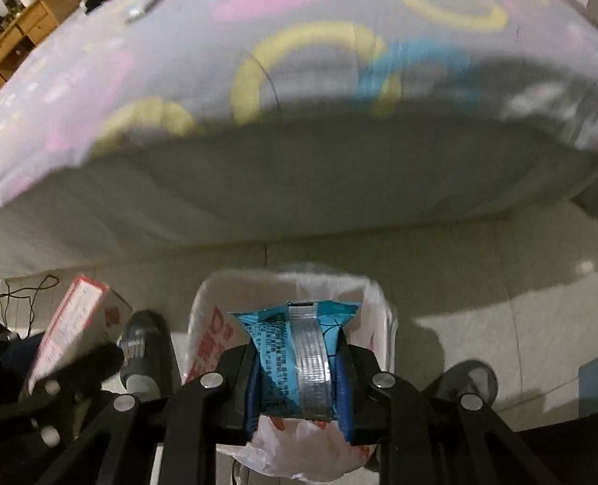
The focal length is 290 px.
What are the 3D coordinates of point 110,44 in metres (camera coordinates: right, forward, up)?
(-0.202, 0.208, 0.217)

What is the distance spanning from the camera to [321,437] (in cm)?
29.6

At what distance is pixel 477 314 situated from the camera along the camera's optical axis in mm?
474

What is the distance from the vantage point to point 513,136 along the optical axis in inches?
7.34

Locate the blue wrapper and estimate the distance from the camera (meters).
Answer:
(299,354), 0.091 meters

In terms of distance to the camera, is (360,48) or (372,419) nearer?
(372,419)

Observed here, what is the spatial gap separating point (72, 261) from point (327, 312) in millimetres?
472

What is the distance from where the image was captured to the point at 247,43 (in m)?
0.16

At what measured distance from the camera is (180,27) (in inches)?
7.42

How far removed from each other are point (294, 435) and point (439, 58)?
390mm

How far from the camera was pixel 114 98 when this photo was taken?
0.554 ft

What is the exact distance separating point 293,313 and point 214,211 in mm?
224

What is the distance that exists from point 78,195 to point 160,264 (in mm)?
438

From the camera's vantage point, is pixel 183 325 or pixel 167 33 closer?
pixel 167 33

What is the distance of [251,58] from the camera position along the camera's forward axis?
0.16 metres

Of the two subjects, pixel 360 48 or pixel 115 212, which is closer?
pixel 360 48

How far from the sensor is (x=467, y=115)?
16.8cm

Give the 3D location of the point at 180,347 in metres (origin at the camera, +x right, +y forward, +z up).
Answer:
(-0.245, 0.539, -0.215)
